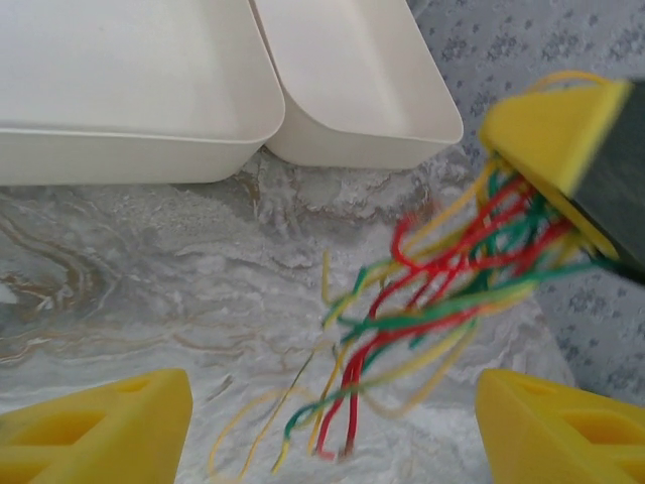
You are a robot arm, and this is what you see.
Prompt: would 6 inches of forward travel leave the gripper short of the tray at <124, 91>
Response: yes

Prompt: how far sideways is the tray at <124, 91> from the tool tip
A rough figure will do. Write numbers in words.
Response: seven inches left

